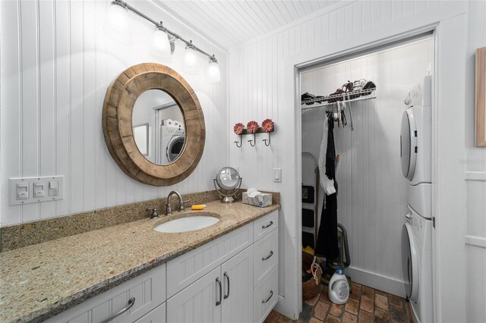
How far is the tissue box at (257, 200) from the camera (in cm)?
168.3
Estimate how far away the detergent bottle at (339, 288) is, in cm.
180.1
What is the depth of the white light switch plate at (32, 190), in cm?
94.7
